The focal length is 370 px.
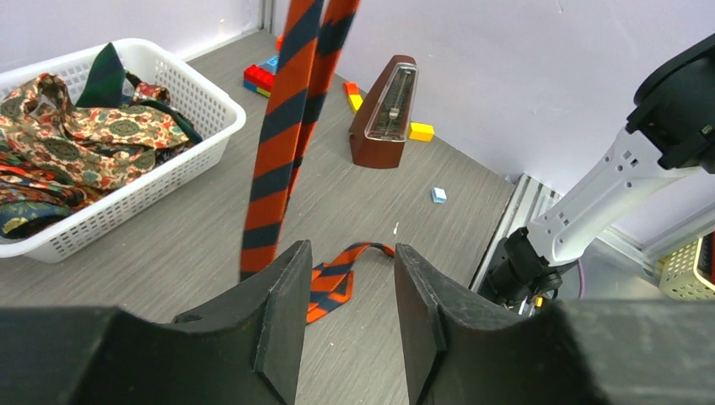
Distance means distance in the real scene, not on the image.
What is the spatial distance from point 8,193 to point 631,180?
65.3 centimetres

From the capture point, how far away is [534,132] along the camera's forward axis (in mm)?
742

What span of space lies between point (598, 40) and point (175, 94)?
0.710 m

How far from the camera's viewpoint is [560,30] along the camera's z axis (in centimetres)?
61.7

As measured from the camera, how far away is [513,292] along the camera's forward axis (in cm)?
55.8

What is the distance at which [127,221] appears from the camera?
20.33 inches

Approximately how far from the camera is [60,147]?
453 mm

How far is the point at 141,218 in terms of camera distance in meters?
0.525

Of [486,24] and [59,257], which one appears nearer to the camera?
[59,257]

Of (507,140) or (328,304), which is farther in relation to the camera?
(507,140)

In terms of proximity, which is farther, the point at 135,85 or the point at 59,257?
the point at 135,85

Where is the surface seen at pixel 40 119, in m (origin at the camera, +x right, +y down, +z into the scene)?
(-0.421, -0.112, 0.479)

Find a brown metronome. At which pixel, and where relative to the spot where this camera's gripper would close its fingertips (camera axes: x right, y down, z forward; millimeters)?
(383,110), offset (48, -177, 478)

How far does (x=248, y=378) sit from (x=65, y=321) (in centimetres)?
3.9

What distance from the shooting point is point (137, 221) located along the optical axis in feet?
1.705

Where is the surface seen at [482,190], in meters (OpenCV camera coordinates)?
(0.258, -0.027, 0.750)

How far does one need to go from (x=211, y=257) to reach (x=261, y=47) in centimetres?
55.4

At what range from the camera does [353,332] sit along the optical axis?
50.5 centimetres

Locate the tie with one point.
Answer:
(282, 126)
